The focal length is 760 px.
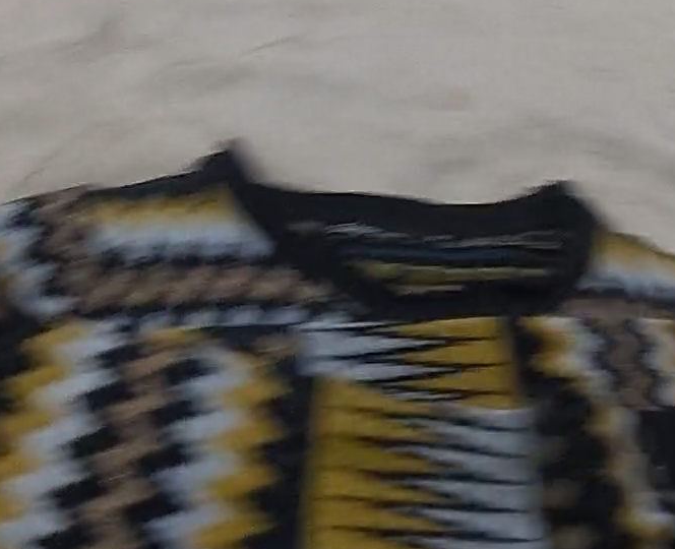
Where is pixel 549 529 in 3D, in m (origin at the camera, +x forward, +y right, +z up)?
(0.239, 0.073, -0.083)

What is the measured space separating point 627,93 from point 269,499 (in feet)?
1.32

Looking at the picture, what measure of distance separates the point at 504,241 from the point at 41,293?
0.20 m

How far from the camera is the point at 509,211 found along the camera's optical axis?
0.35 meters

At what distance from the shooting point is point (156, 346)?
0.813ft

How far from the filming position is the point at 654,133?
0.46 m

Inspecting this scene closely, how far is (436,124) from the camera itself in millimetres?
389

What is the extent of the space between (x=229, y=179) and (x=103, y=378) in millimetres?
115

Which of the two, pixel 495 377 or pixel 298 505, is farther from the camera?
pixel 495 377

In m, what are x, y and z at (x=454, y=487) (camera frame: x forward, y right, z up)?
(0.241, 0.039, -0.069)

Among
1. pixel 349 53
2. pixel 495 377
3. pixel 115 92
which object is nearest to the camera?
pixel 495 377

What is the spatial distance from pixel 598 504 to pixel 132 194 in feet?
0.69

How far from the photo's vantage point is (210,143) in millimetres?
332

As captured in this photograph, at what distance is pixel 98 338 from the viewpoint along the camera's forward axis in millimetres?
243

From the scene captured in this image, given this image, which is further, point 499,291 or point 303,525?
point 499,291

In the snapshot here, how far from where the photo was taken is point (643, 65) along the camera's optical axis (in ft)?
1.77

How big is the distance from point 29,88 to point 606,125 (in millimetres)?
325

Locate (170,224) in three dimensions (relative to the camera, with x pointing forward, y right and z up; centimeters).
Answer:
(28.9, -6.4, 2.0)

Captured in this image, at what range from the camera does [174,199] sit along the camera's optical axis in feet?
0.98

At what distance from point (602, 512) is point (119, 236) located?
0.20 meters

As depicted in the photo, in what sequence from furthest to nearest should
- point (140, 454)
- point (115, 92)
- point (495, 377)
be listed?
point (115, 92), point (495, 377), point (140, 454)

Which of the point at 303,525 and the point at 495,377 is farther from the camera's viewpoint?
the point at 495,377

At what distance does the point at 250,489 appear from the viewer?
221 mm
